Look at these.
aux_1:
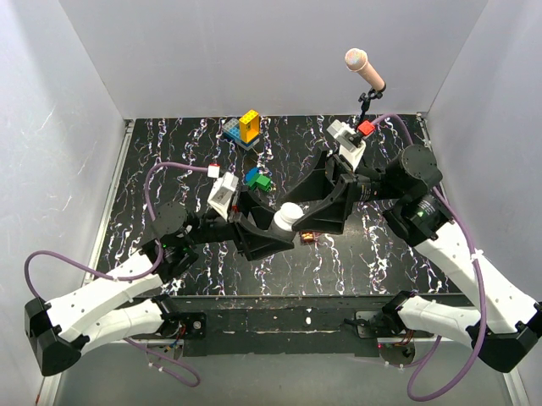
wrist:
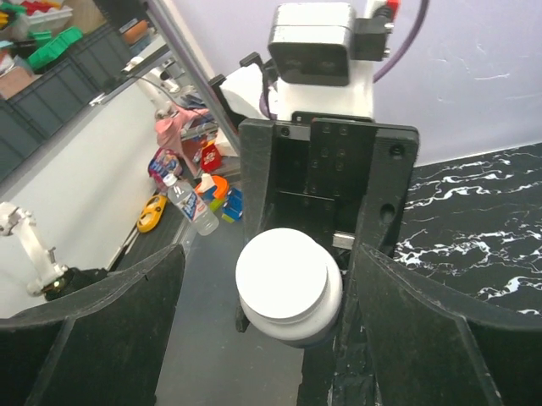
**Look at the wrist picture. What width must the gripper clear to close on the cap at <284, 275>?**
3.9 centimeters

